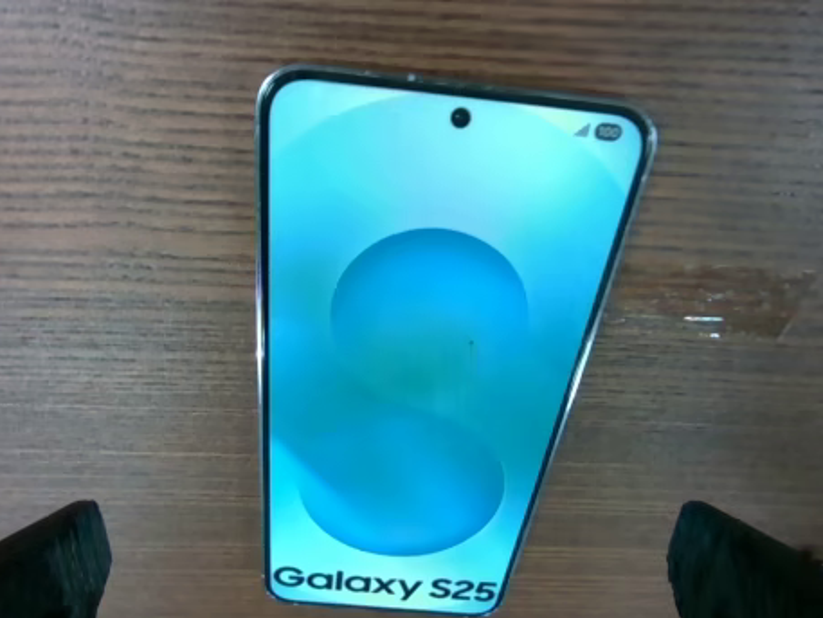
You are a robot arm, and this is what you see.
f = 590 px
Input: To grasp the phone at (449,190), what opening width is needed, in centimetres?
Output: I'd estimate 7.1 centimetres.
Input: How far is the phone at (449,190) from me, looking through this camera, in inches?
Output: It's 4.3 inches away.
